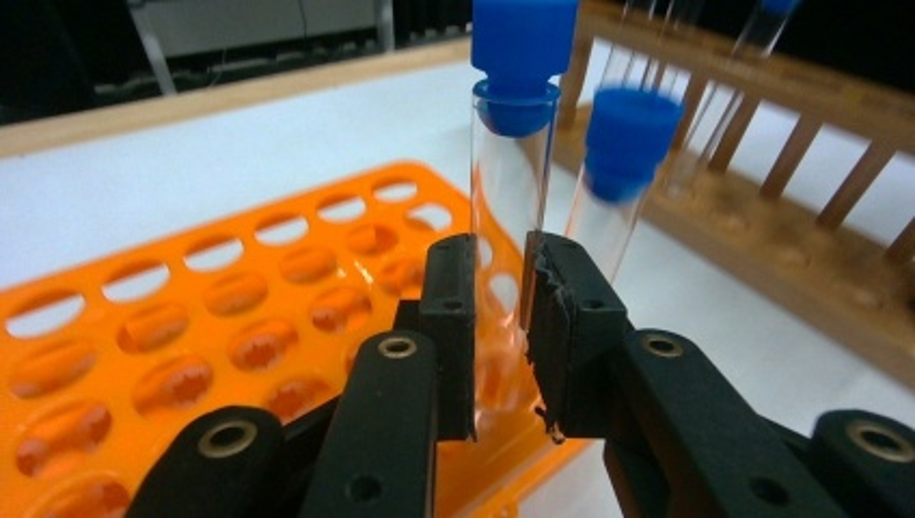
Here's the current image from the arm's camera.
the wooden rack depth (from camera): 21 centimetres.
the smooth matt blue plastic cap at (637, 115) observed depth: 8 centimetres.
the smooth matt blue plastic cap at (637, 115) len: 2 centimetres.
